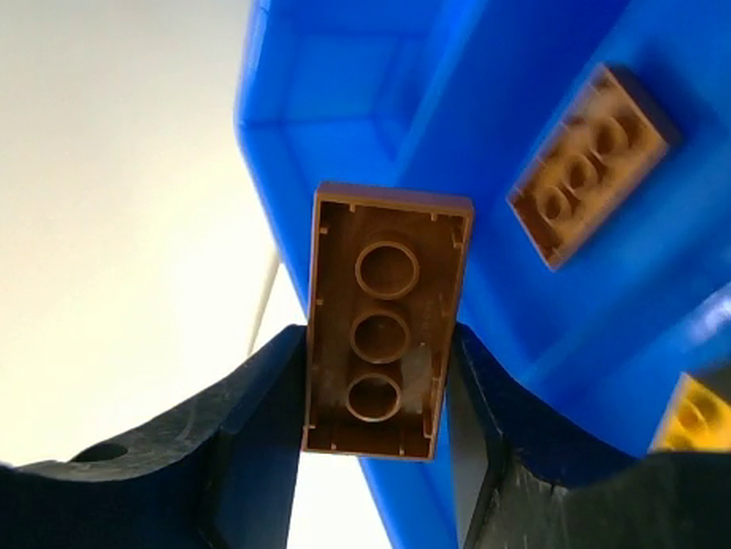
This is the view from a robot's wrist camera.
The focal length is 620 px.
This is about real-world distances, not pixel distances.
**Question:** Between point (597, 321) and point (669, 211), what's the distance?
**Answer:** My estimate is 4.8 centimeters.

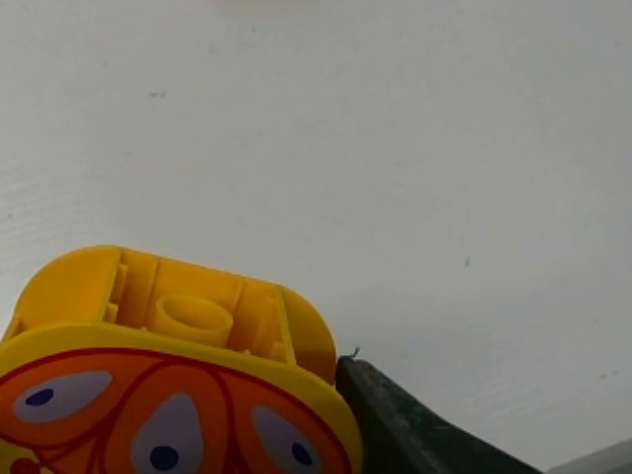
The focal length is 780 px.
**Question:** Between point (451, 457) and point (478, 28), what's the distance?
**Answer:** My estimate is 37.1 centimeters.

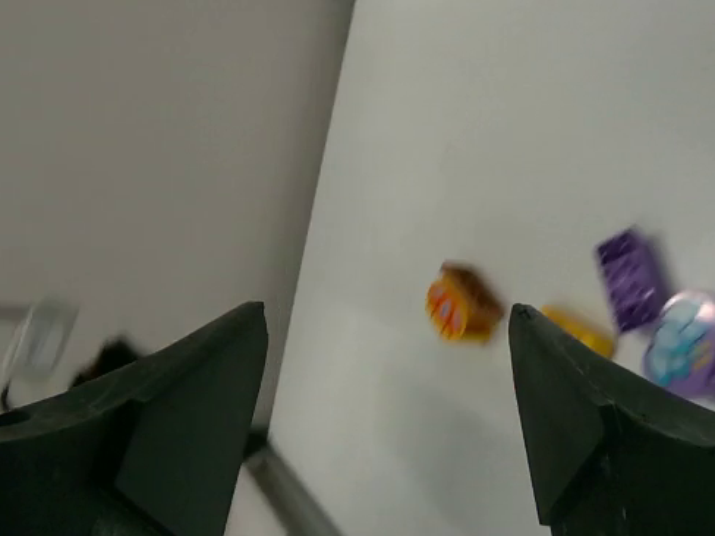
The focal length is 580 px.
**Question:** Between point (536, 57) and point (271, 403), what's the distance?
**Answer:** My estimate is 62.3 centimeters.

